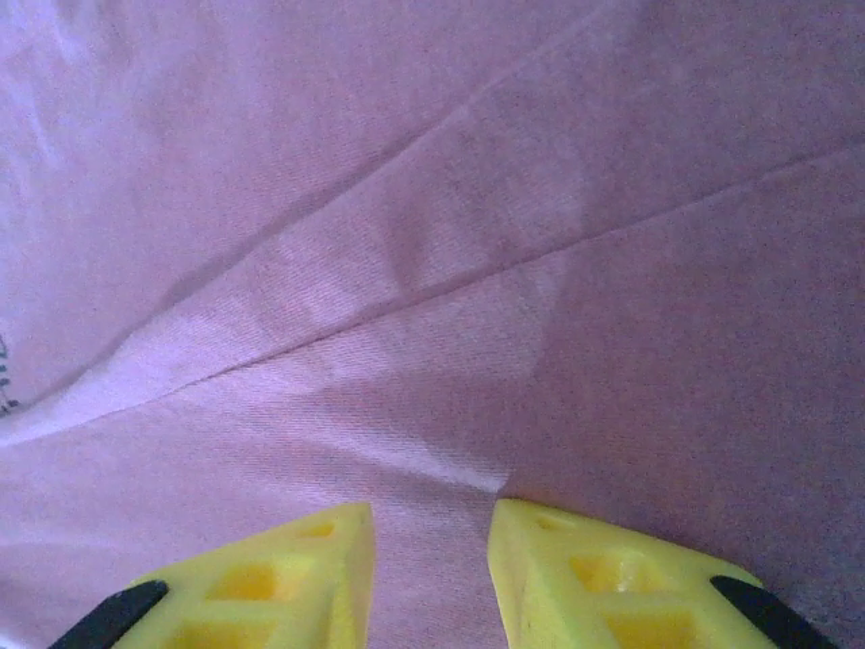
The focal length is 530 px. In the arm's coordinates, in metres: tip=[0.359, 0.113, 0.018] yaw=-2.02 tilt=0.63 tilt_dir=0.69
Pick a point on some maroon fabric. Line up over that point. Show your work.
Maroon fabric: at (427, 260)
Where the gripper would land: (454, 512)
Offset right in the image ≈ -0.005 m
Offset up in the image ≈ 0.047 m
Image right, in the arm's axes = (cos(yaw), sin(yaw)) = (cos(-2.02), sin(-2.02)) = (-0.434, -0.901)
Image up, in the arm's axes = (-sin(yaw), cos(yaw)) = (0.901, -0.434)
Move = offset right × image right + offset up × image up = -0.005 × (-0.434, -0.901) + 0.047 × (0.901, -0.434) = (0.045, -0.016) m
Goal = tip + move = (0.359, 0.113) + (0.045, -0.016) = (0.404, 0.097) m
Distance to move = √(0.045² + (-0.016)²) = 0.048 m
Lined up before moving (within 0.02 m)? 0.048 ≥ 0.02, so no
